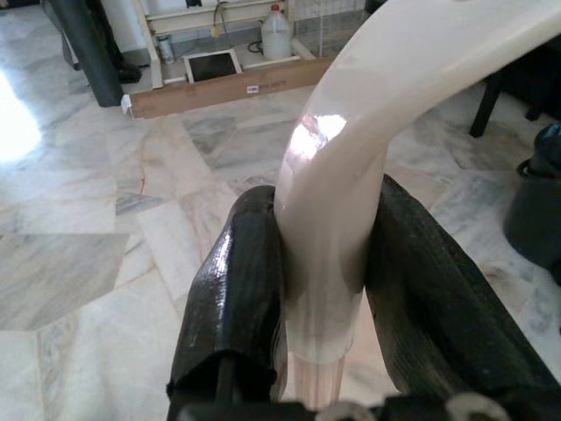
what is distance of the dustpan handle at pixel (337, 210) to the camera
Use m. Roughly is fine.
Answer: 0.07 m
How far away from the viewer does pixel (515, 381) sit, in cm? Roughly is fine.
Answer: 8 cm
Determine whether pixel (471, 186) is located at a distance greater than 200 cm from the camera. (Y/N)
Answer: N
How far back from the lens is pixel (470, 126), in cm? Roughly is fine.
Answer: 125 cm
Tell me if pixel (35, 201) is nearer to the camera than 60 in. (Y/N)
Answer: Y
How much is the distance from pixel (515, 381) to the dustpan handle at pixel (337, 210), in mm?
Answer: 55 mm
